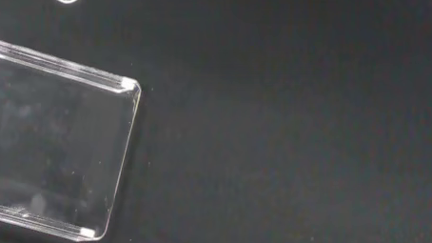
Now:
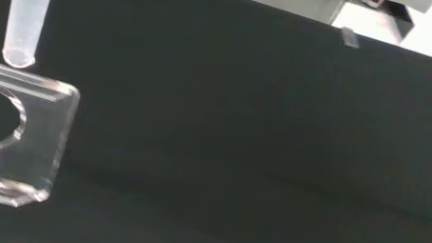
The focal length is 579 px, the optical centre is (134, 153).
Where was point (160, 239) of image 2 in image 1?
[309, 60]
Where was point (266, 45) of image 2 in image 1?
out of view
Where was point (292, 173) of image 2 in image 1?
out of view
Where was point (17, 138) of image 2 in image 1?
out of view
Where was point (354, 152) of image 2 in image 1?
out of view
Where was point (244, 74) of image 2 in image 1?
out of view
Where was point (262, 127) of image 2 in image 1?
out of view
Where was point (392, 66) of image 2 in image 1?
out of view
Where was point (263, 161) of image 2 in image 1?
out of view
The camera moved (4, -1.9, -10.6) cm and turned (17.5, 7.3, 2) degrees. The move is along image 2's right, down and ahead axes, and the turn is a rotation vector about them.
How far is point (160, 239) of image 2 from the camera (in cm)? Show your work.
Match in image 1: (309, 60)
Lens distortion: small
With the camera's turn undone = (309, 60) rotated by (-17.5, -7.3, -2) degrees = (230, 234)
Parallax in x = 230 - 160 = 70 px
Pixels from centre = 230 - 134 = 96 px
Depth = (focal length · move right - pixels from centre · move ahead) / parallax = (579 · 4 - 96 · (-10.6)) / 70 = (2316 - (-1017.6)) / 70 = 3333.6 / 70 = 47.6 cm
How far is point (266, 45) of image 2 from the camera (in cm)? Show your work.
Match in image 1: out of view, so can't triangulate
Depth ≈ 73.9 cm
